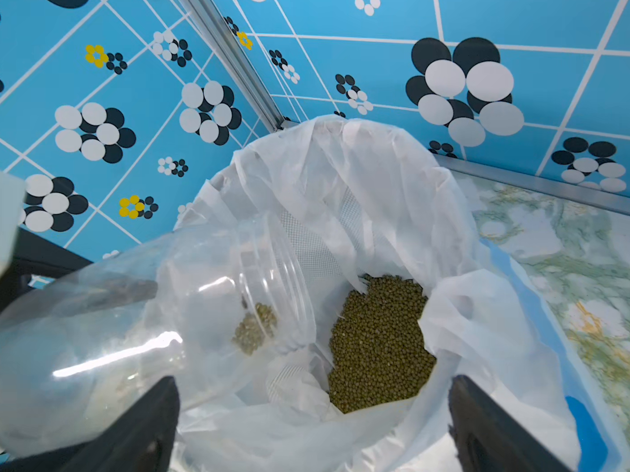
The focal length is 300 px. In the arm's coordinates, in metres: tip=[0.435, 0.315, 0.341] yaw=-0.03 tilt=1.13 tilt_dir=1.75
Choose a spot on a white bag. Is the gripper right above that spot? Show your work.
White bag: pixel (371, 182)
Spot straight below the gripper: (419, 437)
Gap right in the image ≈ 0.017 m (measured parallel to the ground, though from here the point appears left of the landing spot)
Gap up in the image ≈ 0.163 m
Image right, in the arm's axes = (cos(yaw), sin(yaw)) = (cos(-0.03), sin(-0.03)) = (1.000, -0.030)
Image up, in the arm's axes = (-sin(yaw), cos(yaw)) = (0.030, 1.000)
Move = gap right × image right + gap up × image up = 0.017 × (1.000, -0.030) + 0.163 × (0.030, 1.000) = (0.022, 0.162) m
Target = tip + move = (0.435, 0.315) + (0.022, 0.162) = (0.457, 0.477) m
Distance to move = √(0.022² + 0.162²) = 0.163 m
Lined up (within 0.02 m)? 0.163 ≥ 0.02, so no
